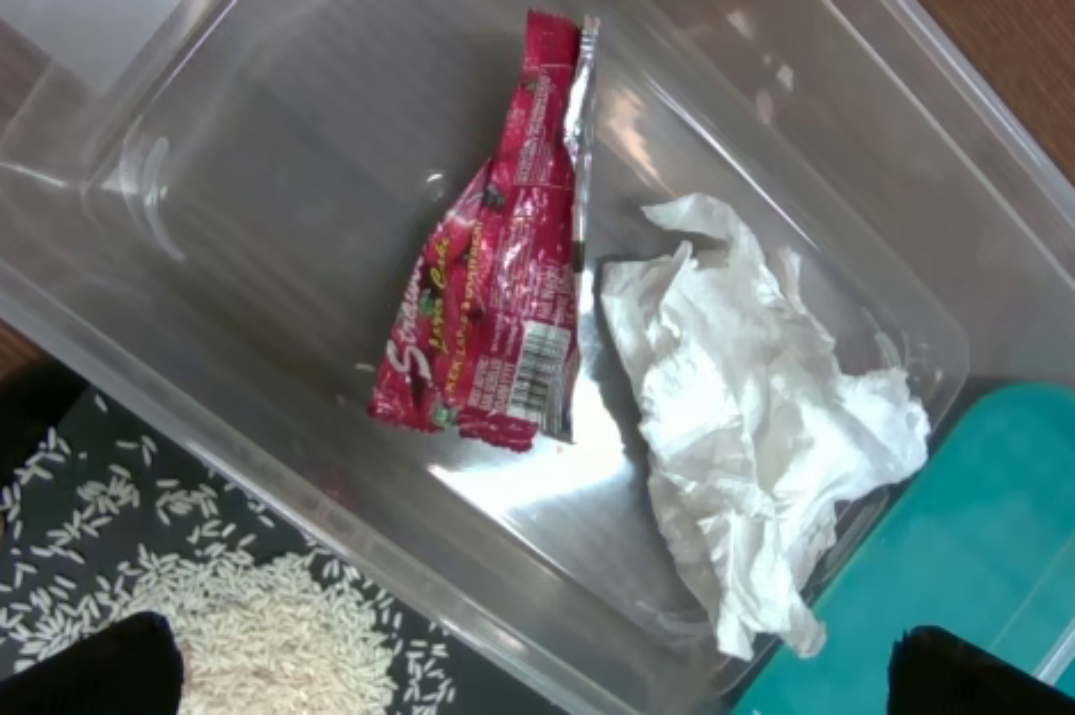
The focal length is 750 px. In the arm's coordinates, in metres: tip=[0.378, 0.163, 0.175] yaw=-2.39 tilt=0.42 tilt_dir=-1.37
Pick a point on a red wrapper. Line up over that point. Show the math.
Red wrapper: pixel (477, 370)
Spot straight below the gripper: (428, 434)
Gap right in the image ≈ 0.015 m
Gap up in the image ≈ 0.025 m
Image right, in the arm's axes = (cos(yaw), sin(yaw)) = (cos(-2.39), sin(-2.39)) = (-0.731, -0.683)
Image up, in the arm's axes = (-sin(yaw), cos(yaw)) = (0.683, -0.731)
Move = gap right · image right + gap up · image up = 0.015 · (-0.731, -0.683) + 0.025 · (0.683, -0.731) = (0.006, -0.029) m
Goal = tip + move = (0.378, 0.163) + (0.006, -0.029) = (0.384, 0.134) m
Distance to move = √(0.006² + (-0.029)²) = 0.030 m
Lined up before the move (within 0.02 m)? 0.030 ≥ 0.02, so no
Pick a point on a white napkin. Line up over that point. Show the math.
White napkin: pixel (782, 436)
Spot straight below the gripper: (428, 434)
Gap right in the image ≈ 0.117 m
Gap up in the image ≈ 0.003 m
Image right, in the arm's axes = (cos(yaw), sin(yaw)) = (cos(-2.39), sin(-2.39)) = (-0.731, -0.683)
Image up, in the arm's axes = (-sin(yaw), cos(yaw)) = (0.683, -0.731)
Move = gap right · image right + gap up · image up = 0.117 · (-0.731, -0.683) + 0.003 · (0.683, -0.731) = (-0.083, -0.082) m
Goal = tip + move = (0.378, 0.163) + (-0.083, -0.082) = (0.295, 0.081) m
Distance to move = √((-0.083)² + (-0.082)²) = 0.117 m
Lined up before the move (within 0.02 m)? 0.117 ≥ 0.02, so no
